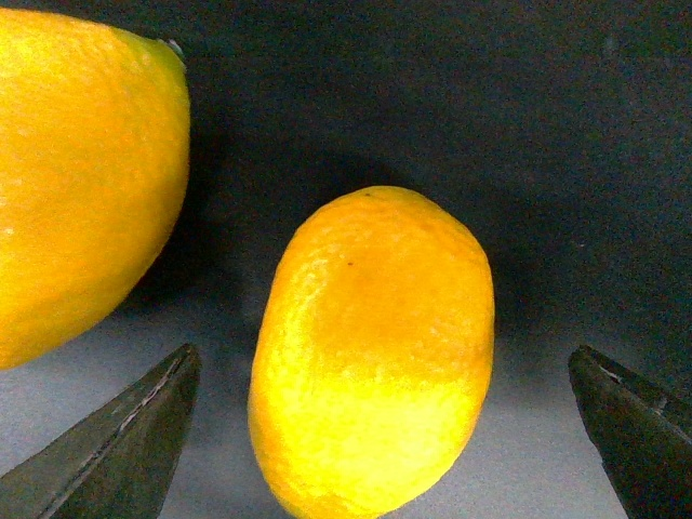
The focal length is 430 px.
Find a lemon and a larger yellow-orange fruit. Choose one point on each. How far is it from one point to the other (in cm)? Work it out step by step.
Lemon: pixel (373, 350), depth ~ 8.3 cm
Larger yellow-orange fruit: pixel (76, 184), depth ~ 7.9 cm
Offset in the image plane ~ 6.3 cm
Depth offset = 8.3 - 7.9 = 0.4 cm
Distance = sqrt(offset in the image plane**2 + depth offset**2) = sqrt(6.3**2 + 0.4**2) = 6.3 cm
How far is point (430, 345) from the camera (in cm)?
8.4
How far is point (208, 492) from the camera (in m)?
0.131
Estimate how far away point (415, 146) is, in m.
0.141
